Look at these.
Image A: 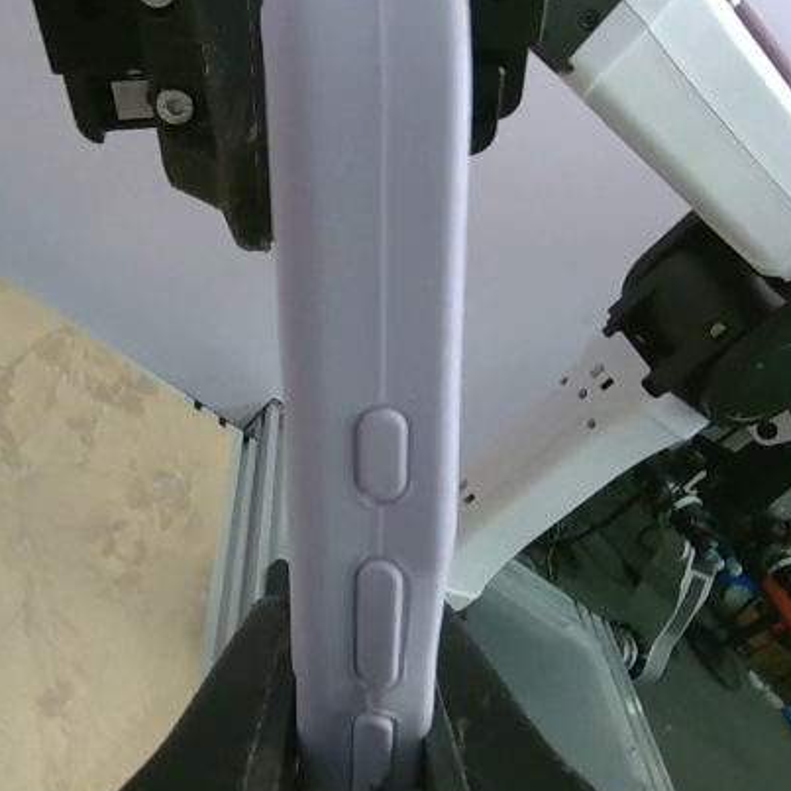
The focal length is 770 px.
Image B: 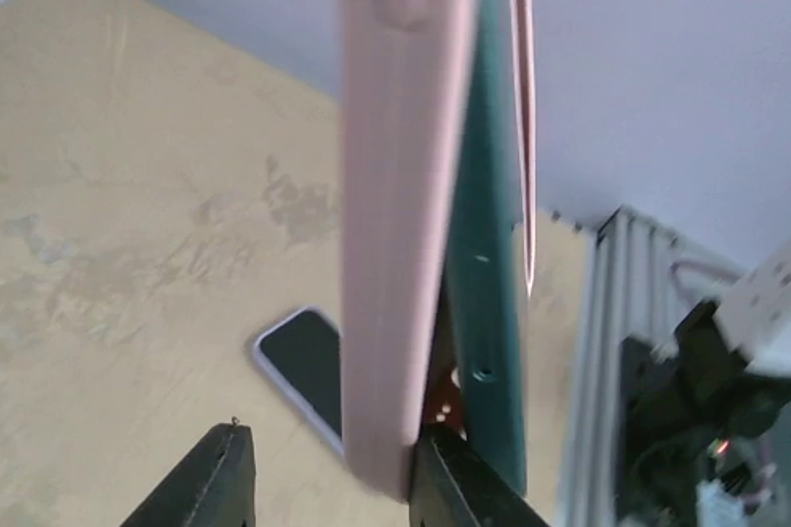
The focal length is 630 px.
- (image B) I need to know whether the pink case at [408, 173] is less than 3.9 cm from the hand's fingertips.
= nope
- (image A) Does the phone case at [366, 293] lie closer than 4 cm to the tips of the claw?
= nope
